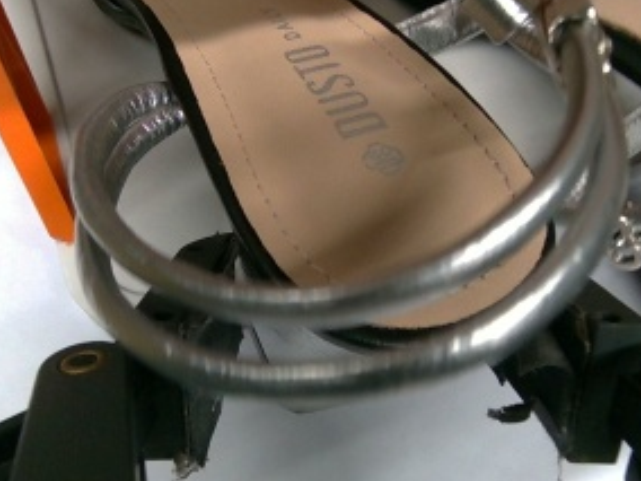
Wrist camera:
The depth of pixel <610, 403> is 0.072 metres.
Of pixel <425, 240> and pixel <98, 21>, the one with the larger depth is pixel <98, 21>.
Of pixel <159, 21> and pixel <197, 337>, the more distant from the viewpoint is pixel <159, 21>.
